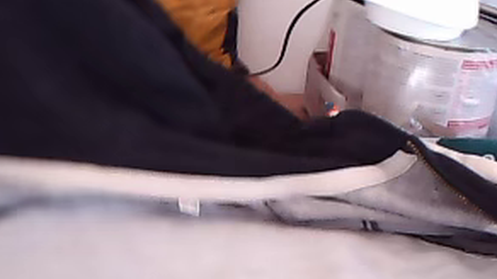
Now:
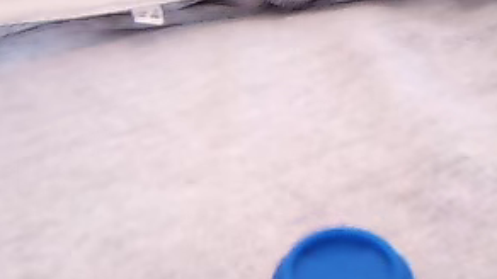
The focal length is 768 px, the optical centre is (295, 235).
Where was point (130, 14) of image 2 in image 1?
[177, 201]
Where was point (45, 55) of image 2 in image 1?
[108, 217]
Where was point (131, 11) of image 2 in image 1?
[179, 199]
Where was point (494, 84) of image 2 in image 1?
out of view
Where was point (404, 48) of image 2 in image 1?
[365, 267]
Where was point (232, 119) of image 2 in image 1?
out of view
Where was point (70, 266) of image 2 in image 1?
out of view
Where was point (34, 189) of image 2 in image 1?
out of view
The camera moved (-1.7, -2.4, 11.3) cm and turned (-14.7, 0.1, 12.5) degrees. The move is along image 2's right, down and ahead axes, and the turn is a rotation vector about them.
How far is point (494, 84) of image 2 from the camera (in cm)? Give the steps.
Same point in image 1: out of view, so can't triangulate
Depth by eye ≈ 32.0 cm
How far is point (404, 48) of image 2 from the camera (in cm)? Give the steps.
Same point in image 1: (365, 267)
Lens distortion: small
Corrected for the turn = (365, 267) rotated by (14.7, -0.1, -12.5) degrees = (349, 53)
Parallax in x = 349 − 404 = -55 px
Pixels from centre = 349 − 295 = 54 px
Depth = (focal length × move right − pixels from centre × move ahead) / parallax = (768 × (-1.7) − 54 × 11.3) / (-55) = (-1305.6 − 610.2) / (-55) = -1915.8 / (-55) = 34.8 cm
